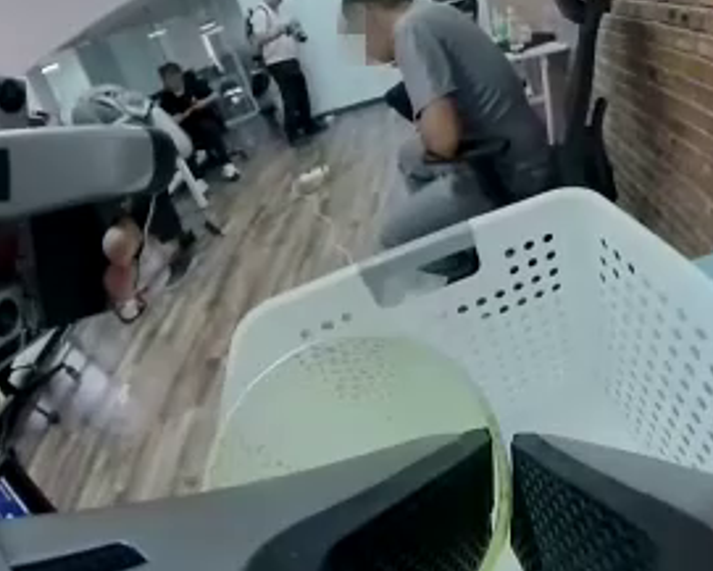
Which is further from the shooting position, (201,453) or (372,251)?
(372,251)

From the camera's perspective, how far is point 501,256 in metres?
0.262

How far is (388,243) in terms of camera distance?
117.0cm

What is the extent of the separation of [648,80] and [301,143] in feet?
12.332

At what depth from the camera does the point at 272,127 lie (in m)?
4.787

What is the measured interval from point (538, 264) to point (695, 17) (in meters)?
0.877

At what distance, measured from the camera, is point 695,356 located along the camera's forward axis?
0.158 meters

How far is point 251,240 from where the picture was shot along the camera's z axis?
2.771 metres

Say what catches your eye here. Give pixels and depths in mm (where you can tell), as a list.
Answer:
- basket (711, 353): 144 mm
- cup (330, 406)

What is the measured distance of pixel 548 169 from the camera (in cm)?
100.9

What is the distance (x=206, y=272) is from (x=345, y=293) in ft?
8.421

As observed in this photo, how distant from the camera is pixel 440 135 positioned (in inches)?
36.75

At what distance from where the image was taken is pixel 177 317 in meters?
2.360

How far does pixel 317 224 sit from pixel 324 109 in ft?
7.885

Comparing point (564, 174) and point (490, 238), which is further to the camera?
point (564, 174)

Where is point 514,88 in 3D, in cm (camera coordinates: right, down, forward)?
(39.4, -53.1, 91.6)

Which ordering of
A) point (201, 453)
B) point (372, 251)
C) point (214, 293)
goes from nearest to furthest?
1. point (201, 453)
2. point (372, 251)
3. point (214, 293)

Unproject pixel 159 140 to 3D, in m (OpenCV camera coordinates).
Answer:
(-0.078, -0.052, 0.150)
